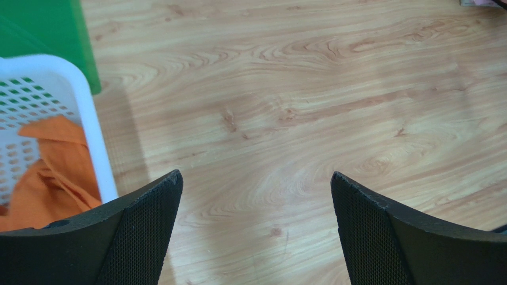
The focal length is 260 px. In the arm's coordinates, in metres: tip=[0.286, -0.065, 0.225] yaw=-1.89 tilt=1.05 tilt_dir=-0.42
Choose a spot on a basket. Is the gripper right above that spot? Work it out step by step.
Basket: pixel (44, 88)
Where the gripper would land: (229, 184)
Error right in the image: about -0.192 m
Error up in the image: about 0.089 m
Image right, in the arm's axes = (cos(yaw), sin(yaw)) = (cos(-1.89), sin(-1.89)) = (-0.314, -0.949)
Image up, in the arm's axes = (-sin(yaw), cos(yaw)) = (0.949, -0.314)
Move = error right * image right + error up * image up = -0.192 * (-0.314, -0.949) + 0.089 * (0.949, -0.314) = (0.145, 0.154) m
New position = tip + move = (0.286, -0.065) + (0.145, 0.154) = (0.431, 0.089) m
Length of the move = sqrt(0.145^2 + 0.154^2) = 0.212 m
Lined up (within 0.02 m)? 0.212 >= 0.02, so no
